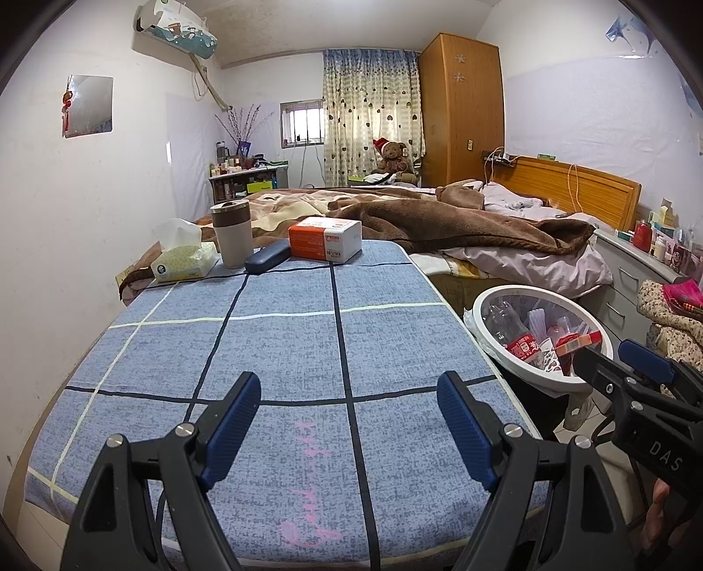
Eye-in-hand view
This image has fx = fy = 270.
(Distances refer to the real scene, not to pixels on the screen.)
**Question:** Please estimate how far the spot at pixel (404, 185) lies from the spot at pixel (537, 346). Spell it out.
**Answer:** ninety-four inches

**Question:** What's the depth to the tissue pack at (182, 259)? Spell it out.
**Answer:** nineteen inches

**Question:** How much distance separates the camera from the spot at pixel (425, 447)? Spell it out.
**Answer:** seven inches

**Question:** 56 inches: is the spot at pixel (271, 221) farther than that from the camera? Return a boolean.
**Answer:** false

